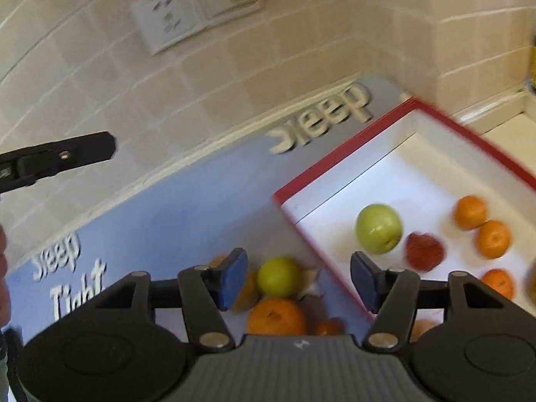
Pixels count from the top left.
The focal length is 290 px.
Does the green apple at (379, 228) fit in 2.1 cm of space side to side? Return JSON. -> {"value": false}
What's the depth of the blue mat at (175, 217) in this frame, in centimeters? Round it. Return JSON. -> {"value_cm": 41}
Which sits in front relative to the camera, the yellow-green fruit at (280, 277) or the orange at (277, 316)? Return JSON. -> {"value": "orange"}
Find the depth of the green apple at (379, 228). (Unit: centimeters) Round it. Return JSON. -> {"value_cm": 27}
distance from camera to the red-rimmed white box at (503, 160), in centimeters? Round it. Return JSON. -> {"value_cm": 26}
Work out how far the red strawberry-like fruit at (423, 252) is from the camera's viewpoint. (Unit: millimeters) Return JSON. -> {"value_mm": 258}
